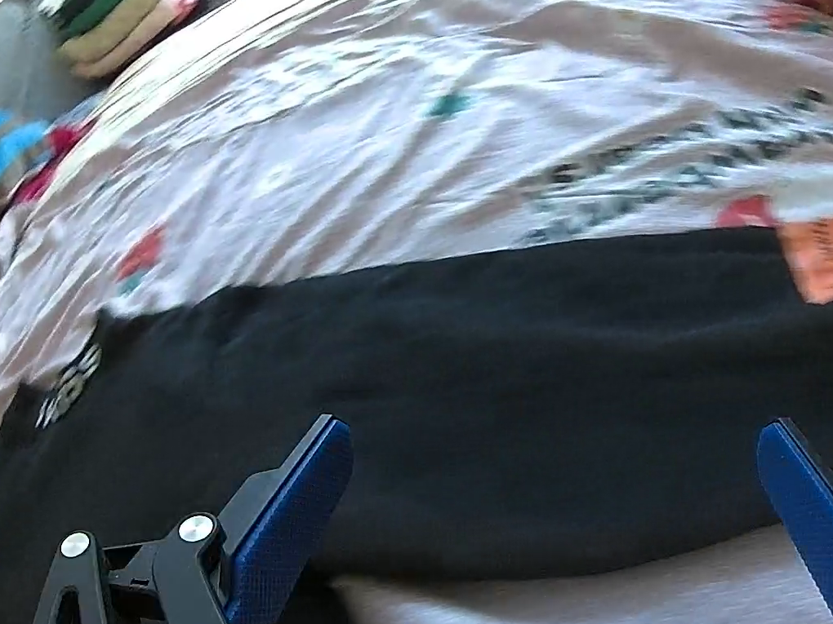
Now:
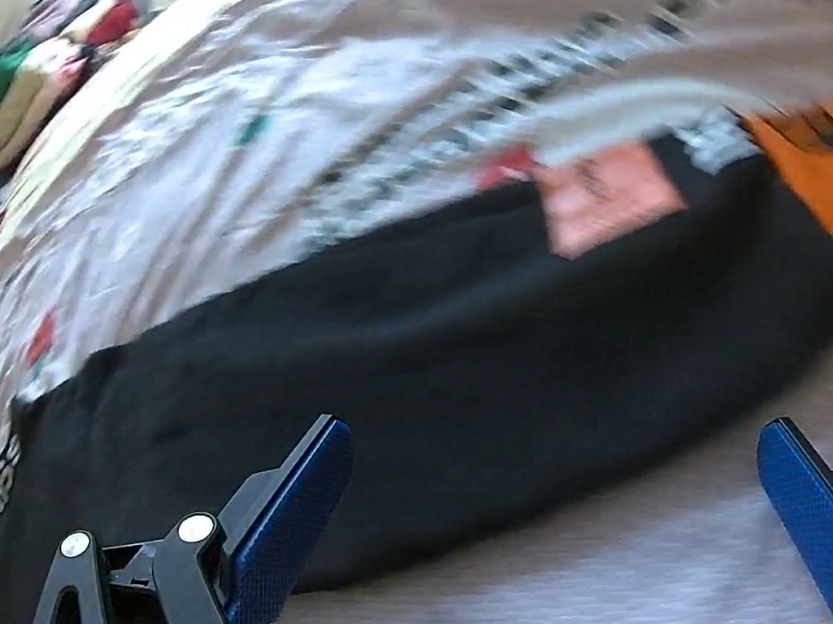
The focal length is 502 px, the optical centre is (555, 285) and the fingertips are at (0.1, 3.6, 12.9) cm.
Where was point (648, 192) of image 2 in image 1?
out of view
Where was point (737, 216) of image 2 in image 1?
out of view
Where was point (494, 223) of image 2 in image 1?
[745, 261]
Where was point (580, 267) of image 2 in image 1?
[822, 316]
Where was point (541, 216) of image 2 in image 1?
[784, 263]
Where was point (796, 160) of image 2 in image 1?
out of view
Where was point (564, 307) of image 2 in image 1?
[807, 349]
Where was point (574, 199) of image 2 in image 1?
[812, 255]
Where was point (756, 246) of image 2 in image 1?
out of view
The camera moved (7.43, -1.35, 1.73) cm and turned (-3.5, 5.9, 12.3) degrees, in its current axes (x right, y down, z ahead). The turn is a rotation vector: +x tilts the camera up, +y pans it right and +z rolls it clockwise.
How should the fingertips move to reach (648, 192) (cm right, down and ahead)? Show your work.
In image 1: out of view, so can't triangulate
Estimated depth ≈ 17.3 cm
Right of the camera = (x − centre x) × depth / focal length = (648 − 555) × 17.3 / 502 = 3.2 cm
Down from the camera = (y − centre y) × depth / focal length = (192 − 285) × 17.3 / 502 = -3.2 cm
Offset = (right, down, depth) − fingertips = (3.2, -3.2, 17.3) − (0.1, 3.6, 12.9) = (3.1, -6.8, 4.4) cm
Between the fingers? no
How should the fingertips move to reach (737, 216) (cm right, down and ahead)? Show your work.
In image 1: out of view, so can't triangulate
Estimated depth ≈ 14.9 cm
Right of the camera ≈ 5.7 cm
Down from the camera ≈ -2.2 cm
Offset = (right, down, depth) − fingertips = (5.7, -2.2, 14.9) − (0.1, 3.6, 12.9) = (5.6, -5.8, 2.0) cm
Between the fingers? no
